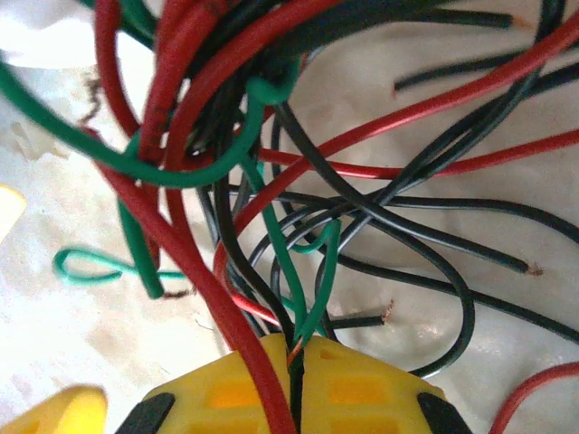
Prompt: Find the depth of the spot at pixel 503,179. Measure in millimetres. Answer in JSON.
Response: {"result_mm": 96}

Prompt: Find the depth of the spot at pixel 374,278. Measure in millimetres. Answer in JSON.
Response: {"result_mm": 119}

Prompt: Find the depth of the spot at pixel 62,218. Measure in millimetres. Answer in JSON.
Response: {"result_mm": 186}

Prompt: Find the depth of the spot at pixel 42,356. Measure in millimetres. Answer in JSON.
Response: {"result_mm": 229}

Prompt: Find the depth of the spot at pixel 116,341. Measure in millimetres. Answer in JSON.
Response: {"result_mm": 190}

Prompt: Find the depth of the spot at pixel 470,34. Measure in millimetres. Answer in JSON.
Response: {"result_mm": 92}

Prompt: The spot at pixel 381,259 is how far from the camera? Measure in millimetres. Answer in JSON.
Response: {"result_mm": 116}

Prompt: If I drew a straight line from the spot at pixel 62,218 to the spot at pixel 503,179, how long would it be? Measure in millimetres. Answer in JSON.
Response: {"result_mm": 200}

